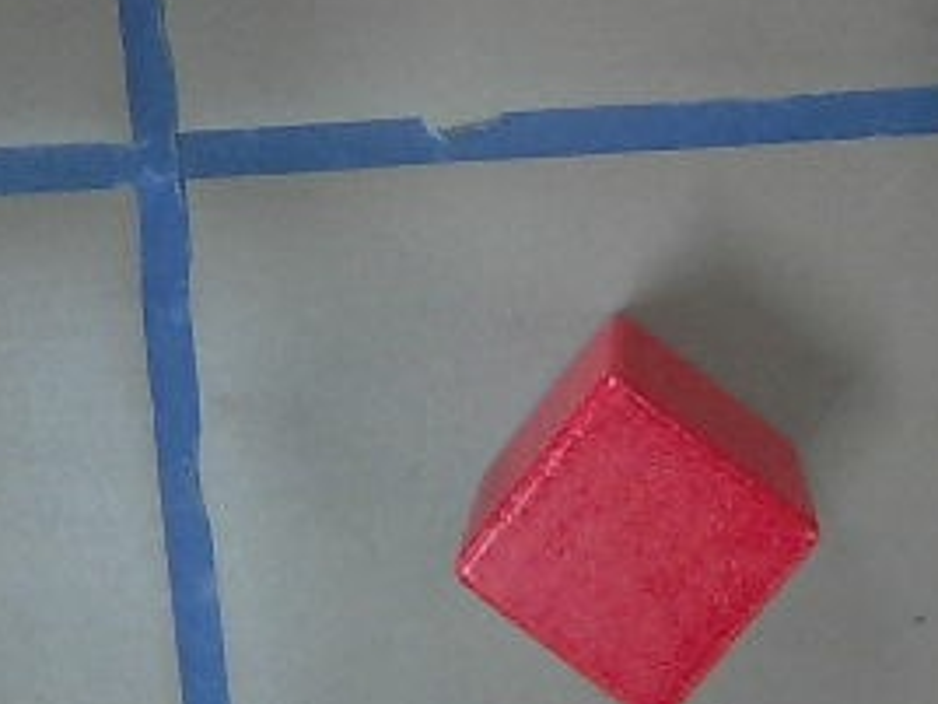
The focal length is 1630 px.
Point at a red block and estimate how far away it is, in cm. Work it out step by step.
Position in the image: (638, 527)
Edge pixels: (546, 643), (735, 400)
Apparent span = sqrt((735 - 546)^2 + (643 - 400)^2) = 308 px
Actual span ≈ 6.0 cm
Depth = focal length * actual span / apparent span = 1630 * 6.0 / 308 = 31.8 cm
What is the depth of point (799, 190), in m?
0.333
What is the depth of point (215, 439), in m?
0.339
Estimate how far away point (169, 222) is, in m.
0.333
